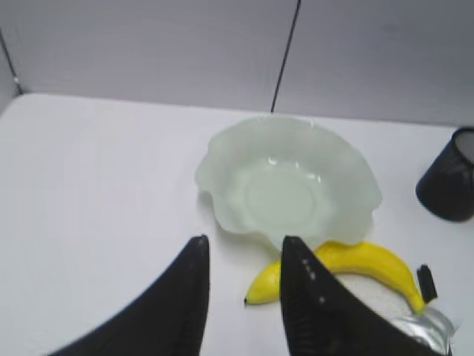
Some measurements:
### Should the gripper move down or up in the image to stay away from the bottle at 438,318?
Up

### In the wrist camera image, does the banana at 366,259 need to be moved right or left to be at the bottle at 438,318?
Right

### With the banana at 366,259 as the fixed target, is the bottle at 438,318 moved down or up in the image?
Up

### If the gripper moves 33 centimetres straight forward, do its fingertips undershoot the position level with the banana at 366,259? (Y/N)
N

